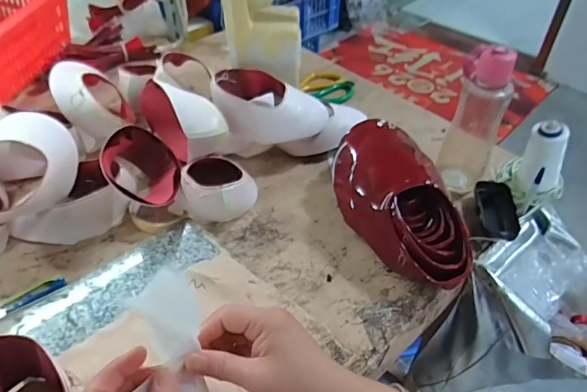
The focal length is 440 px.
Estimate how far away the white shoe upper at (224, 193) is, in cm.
61.4
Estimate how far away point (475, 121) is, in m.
0.595
